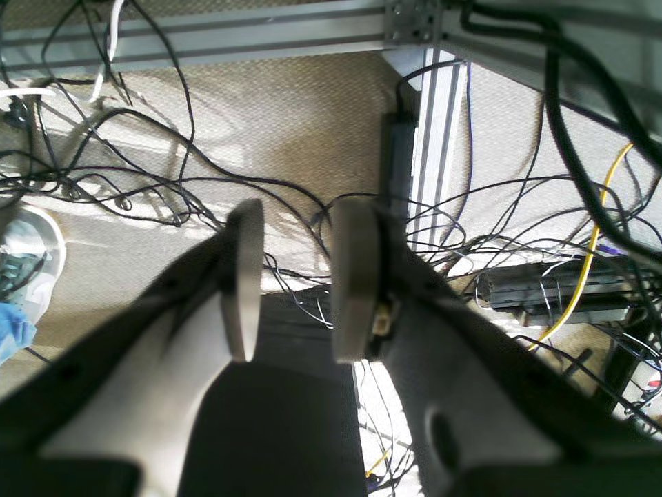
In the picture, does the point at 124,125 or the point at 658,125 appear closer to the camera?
the point at 658,125

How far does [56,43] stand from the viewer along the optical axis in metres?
0.487

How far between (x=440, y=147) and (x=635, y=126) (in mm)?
406

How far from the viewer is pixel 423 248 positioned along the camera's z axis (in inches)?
28.52

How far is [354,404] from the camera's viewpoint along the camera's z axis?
567mm

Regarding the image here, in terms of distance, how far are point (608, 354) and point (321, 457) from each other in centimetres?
79.0

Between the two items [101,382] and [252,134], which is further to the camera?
[252,134]

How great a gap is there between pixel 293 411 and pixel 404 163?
0.413 meters

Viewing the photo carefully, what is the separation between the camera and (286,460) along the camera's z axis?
19.22 inches

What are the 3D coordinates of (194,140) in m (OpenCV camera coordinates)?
(-0.227, -0.179, 0.609)

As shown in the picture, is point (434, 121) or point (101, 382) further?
point (434, 121)

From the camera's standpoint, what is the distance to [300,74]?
1.853ft

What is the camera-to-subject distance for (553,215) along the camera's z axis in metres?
0.730

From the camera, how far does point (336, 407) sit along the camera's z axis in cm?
56.0

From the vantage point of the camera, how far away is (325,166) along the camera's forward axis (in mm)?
644

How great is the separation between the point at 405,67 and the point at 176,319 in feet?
1.763

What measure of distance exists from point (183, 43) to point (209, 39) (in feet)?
0.126

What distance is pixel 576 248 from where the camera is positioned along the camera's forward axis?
2.514 feet

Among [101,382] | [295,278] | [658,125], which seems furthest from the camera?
[295,278]

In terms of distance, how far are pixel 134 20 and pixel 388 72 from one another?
0.359 m

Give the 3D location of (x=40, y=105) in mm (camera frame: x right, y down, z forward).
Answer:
(-460, -226, 559)

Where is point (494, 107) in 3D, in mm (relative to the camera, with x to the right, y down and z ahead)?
(258, -224, 617)

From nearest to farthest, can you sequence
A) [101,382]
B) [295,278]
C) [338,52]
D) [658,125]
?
[101,382], [658,125], [338,52], [295,278]
